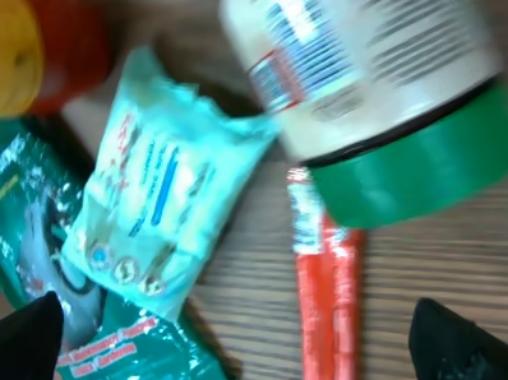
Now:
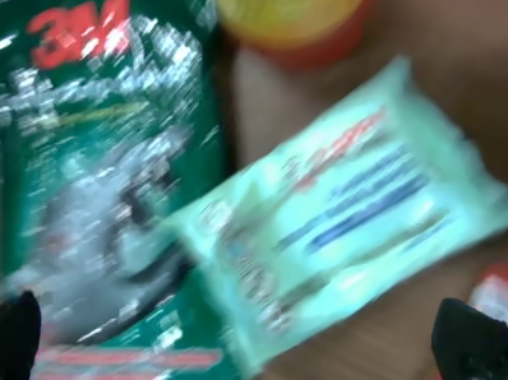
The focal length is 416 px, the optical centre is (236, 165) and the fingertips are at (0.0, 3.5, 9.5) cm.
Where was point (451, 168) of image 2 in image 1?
[198, 126]
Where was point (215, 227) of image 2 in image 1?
[80, 249]
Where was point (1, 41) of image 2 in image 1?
out of view
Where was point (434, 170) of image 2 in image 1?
[179, 138]
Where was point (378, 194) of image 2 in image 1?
[162, 173]
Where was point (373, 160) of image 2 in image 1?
[144, 149]
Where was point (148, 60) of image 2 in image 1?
[0, 143]
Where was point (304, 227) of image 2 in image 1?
[140, 216]
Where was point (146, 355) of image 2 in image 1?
[117, 337]
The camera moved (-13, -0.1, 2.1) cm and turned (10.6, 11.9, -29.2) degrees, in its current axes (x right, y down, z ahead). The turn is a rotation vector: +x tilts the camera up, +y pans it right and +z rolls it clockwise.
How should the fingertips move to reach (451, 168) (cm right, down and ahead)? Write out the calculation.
In image 1: (198, 126)
Lens distortion: small
Without the rotation = (198, 126) rotated by (-10.6, -11.9, 29.2) degrees = (117, 164)
Disparity in x = 117 - 451 = -334 px
Pixels from centre = 117 - 236 = -119 px
Depth = (focal length * move right - pixels from centre * move ahead) / disparity = (416 * (-13) - (-119) * 2.1) / (-334) = (-5408 - (-249.9)) / (-334) = -5158.1 / (-334) = 15.4 cm
Right of the camera = (x - centre x) * depth / focal length = (451 - 236) * 15.4 / 416 = 8.0 cm
Down from the camera = (y - centre y) * depth / focal length = (168 - 165) * 15.4 / 416 = 0.1 cm
Offset = (right, down, depth) - fingertips = (8.0, 0.1, 15.4) - (0.0, 3.5, 9.5) = (8.0, -3.4, 5.9) cm
Between the fingers? no
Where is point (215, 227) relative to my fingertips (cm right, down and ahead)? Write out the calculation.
In image 1: (80, 249)
Lens distortion: small
Without the rotation = (80, 249) rotated by (-10.6, -11.9, 29.2) degrees = (-81, 218)
Disparity in x = -81 - 215 = -296 px
Pixels from centre = -81 - 236 = -317 px
Depth = (focal length * move right - pixels from centre * move ahead) / disparity = (416 * (-13) - (-317) * 2.1) / (-296) = (-5408 - (-665.7)) / (-296) = -4742.3 / (-296) = 16.0 cm
Right of the camera = (x - centre x) * depth / focal length = (215 - 236) * 16.0 / 416 = -0.8 cm
Down from the camera = (y - centre y) * depth / focal length = (227 - 165) * 16.0 / 416 = 2.4 cm
Offset = (right, down, depth) - fingertips = (-0.8, 2.4, 16.0) - (0.0, 3.5, 9.5) = (-0.8, -1.1, 6.5) cm
Between the fingers? no
